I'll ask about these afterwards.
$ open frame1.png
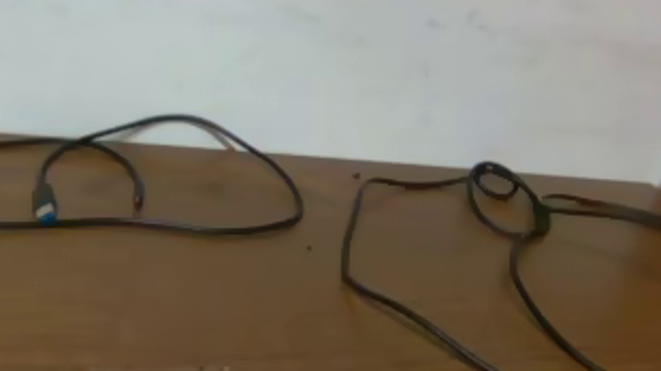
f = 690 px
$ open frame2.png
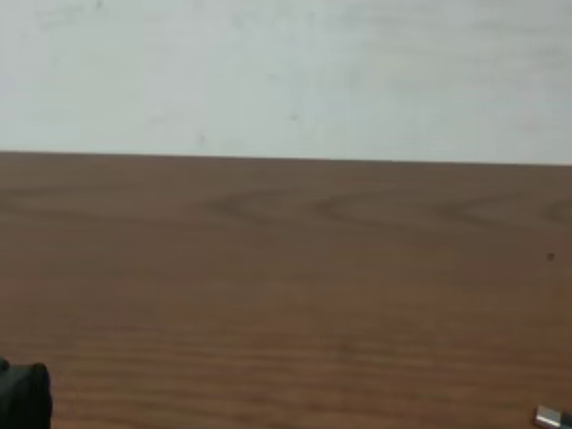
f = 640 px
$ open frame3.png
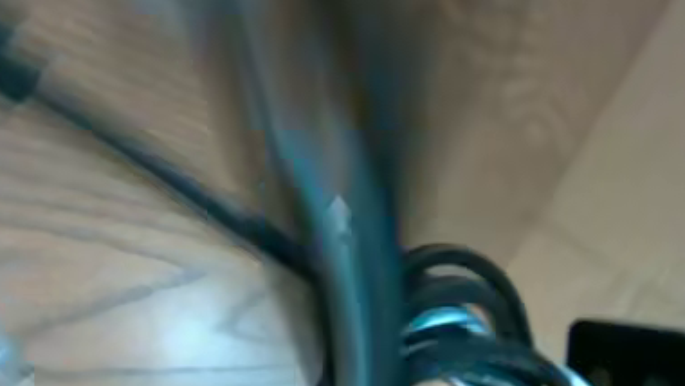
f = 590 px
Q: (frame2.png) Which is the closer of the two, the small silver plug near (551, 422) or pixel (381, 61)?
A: the small silver plug near (551, 422)
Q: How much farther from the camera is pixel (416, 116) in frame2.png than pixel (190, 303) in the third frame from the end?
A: 8.4 inches
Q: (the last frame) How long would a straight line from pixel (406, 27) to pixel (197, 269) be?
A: 6.8 inches
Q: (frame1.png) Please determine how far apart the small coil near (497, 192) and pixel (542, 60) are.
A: 4.8 inches
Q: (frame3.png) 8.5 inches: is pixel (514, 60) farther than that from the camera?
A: yes
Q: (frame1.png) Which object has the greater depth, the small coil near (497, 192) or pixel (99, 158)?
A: the small coil near (497, 192)
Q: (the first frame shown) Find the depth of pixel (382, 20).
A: 23.8 inches
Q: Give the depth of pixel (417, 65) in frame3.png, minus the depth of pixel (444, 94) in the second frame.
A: -9.4 inches
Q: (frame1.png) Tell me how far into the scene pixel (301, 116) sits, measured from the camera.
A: 24.6 inches
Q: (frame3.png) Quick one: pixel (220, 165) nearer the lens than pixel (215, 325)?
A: yes
